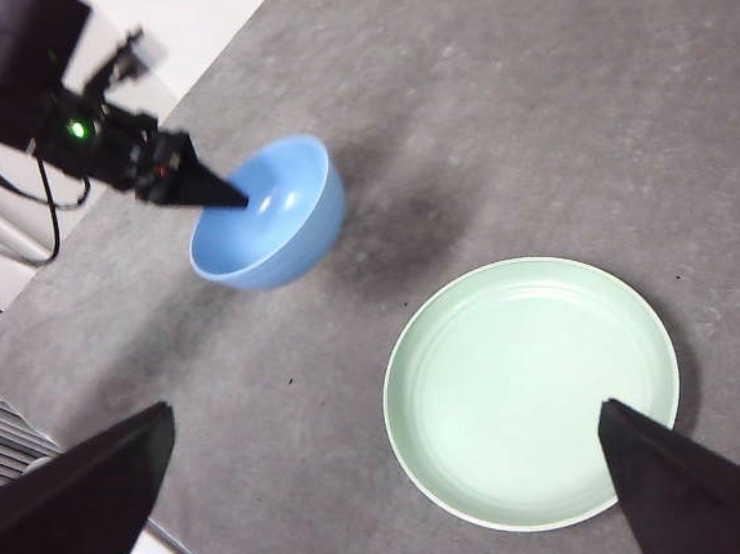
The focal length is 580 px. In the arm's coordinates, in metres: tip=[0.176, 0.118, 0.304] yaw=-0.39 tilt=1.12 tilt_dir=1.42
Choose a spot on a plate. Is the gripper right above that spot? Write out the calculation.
Plate: at (532, 391)
Going straight down, the gripper lands: below the picture
Error right in the picture ≈ -0.016 m
Error up in the picture ≈ 0.144 m
Picture right, in the arm's axes = (cos(yaw), sin(yaw)) = (cos(-0.39), sin(-0.39)) = (0.925, -0.380)
Picture up, in the arm's axes = (-sin(yaw), cos(yaw)) = (0.380, 0.925)
Move = error right · picture right + error up · picture up = -0.016 · (0.925, -0.380) + 0.144 · (0.380, 0.925) = (0.040, 0.139) m
Goal = tip + move = (0.176, 0.118) + (0.040, 0.139) = (0.216, 0.257) m
Length of the move = √(0.040² + 0.139²) = 0.145 m
Lined up (within 0.02 m)? 0.145 ≥ 0.02, so no
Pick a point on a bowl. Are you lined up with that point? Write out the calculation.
Bowl: at (273, 217)
Going straight down, the gripper lands: below the picture
Error right in the picture ≈ -0.197 m
Error up in the picture ≈ 0.310 m
Picture right, in the arm's axes = (cos(yaw), sin(yaw)) = (cos(-0.39), sin(-0.39)) = (0.925, -0.380)
Picture up, in the arm's axes = (-sin(yaw), cos(yaw)) = (0.380, 0.925)
Move = error right · picture right + error up · picture up = -0.197 · (0.925, -0.380) + 0.310 · (0.380, 0.925) = (-0.064, 0.362) m
Goal = tip + move = (0.176, 0.118) + (-0.064, 0.362) = (0.112, 0.480) m
Length of the move = √((-0.064)² + 0.362²) = 0.368 m
Lined up (within 0.02 m)? 0.368 ≥ 0.02, so no
